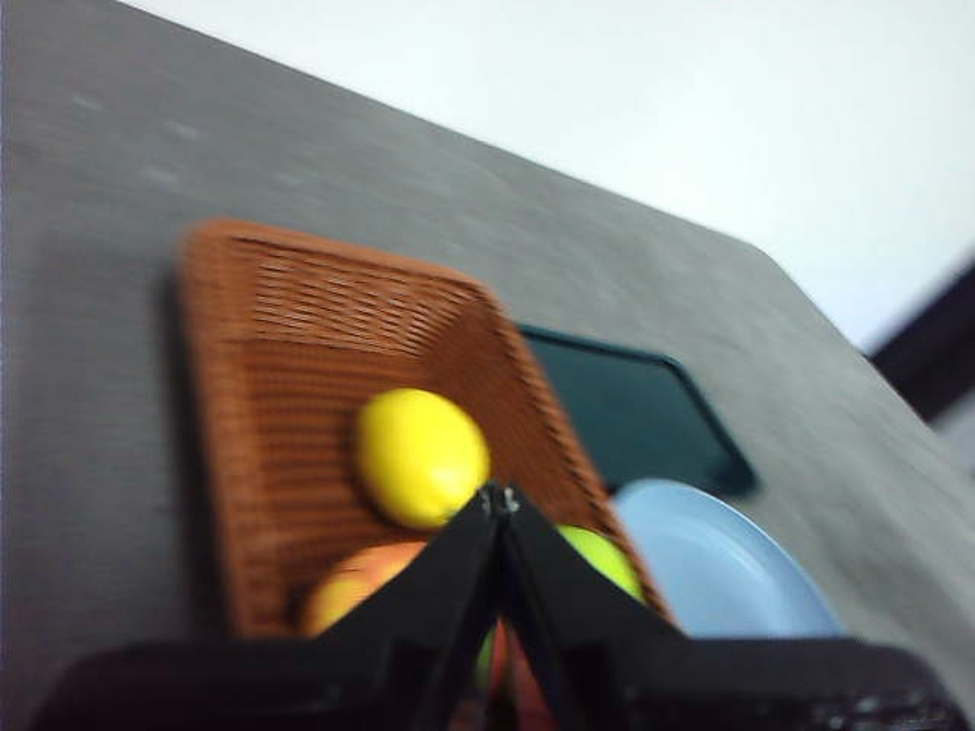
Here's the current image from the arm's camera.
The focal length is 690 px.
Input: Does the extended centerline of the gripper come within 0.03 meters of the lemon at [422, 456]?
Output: Nope.
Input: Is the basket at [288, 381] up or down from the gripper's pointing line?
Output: Move the gripper down.
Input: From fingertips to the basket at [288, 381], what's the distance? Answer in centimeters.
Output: Around 26.9 centimeters to the basket at [288, 381].
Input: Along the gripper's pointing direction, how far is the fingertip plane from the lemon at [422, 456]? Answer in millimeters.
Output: Approx. 170 millimeters.
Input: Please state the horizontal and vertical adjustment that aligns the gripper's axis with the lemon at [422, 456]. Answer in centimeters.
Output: Move 3.5 centimeters left and 7.9 centimeters down.
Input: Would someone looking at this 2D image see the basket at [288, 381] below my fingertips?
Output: Nope.
